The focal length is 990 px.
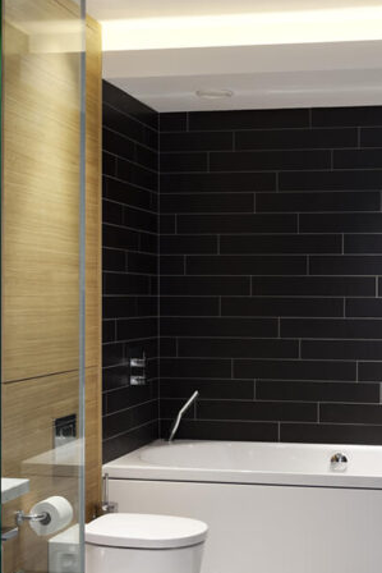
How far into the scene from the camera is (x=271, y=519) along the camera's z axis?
4.47 m

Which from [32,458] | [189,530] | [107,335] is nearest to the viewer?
[32,458]

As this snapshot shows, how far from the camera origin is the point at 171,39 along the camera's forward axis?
468 cm

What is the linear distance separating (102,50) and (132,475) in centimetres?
198

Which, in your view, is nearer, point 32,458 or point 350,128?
point 32,458

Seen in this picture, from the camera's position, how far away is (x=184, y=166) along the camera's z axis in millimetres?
5493

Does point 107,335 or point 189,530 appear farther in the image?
point 107,335

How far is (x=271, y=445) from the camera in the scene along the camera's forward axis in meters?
5.30

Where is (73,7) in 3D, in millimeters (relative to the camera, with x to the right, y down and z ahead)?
(-224, -536, 1933)

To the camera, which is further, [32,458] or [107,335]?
[107,335]

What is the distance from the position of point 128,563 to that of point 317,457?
5.39 feet

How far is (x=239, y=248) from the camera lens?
5.41 m

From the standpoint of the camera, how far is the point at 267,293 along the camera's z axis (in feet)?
17.6

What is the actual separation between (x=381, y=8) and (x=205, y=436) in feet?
8.05

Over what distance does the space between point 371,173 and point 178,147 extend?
1.08m

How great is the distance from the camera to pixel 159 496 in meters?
4.64

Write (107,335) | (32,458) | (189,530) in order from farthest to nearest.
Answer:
(107,335) > (189,530) > (32,458)

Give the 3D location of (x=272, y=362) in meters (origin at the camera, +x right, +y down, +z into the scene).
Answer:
(0.44, 0.41, 5.36)

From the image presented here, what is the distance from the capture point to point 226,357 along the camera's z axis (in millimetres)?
5422

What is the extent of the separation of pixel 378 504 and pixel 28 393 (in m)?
2.95

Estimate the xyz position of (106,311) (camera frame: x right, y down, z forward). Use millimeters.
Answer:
(-397, 118, 4773)

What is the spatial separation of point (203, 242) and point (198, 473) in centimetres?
142

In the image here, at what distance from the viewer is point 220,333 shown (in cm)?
543
